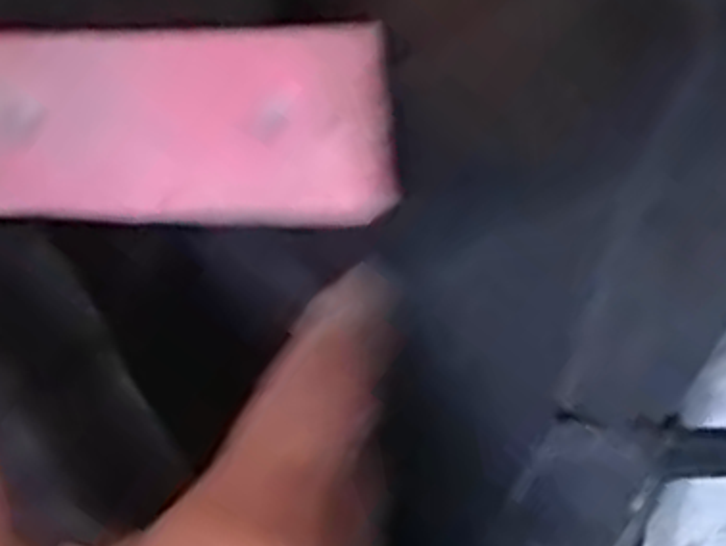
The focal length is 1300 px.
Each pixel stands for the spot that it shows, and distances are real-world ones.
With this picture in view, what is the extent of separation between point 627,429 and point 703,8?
13.4 centimetres

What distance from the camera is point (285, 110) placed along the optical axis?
34.5 cm

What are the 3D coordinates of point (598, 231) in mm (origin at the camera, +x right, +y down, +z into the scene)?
(54, -10, 299)

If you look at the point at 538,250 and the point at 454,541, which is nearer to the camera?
the point at 538,250

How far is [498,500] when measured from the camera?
15.46 inches

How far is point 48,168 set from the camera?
1.127ft

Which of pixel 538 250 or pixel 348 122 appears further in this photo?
pixel 348 122

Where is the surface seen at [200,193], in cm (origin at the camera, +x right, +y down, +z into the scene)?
(-4.3, -2.1, 34.3)

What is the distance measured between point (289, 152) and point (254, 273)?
0.145 ft

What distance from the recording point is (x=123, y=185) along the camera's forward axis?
1.127 ft

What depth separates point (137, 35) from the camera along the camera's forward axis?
1.145ft

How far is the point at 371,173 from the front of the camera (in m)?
0.341

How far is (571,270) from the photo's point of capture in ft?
1.011

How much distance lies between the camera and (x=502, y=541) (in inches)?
15.75

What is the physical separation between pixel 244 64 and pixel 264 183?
0.033 m

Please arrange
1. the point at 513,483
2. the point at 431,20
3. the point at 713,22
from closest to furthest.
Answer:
the point at 713,22 → the point at 431,20 → the point at 513,483

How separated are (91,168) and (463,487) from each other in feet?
0.483

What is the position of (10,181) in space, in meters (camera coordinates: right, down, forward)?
(-0.092, -0.024, 0.343)

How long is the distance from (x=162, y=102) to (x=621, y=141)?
127mm

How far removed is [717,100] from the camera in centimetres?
26.9

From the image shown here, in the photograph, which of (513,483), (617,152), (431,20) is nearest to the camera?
(617,152)

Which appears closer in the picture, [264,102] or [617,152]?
[617,152]

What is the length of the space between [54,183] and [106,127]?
0.79 inches
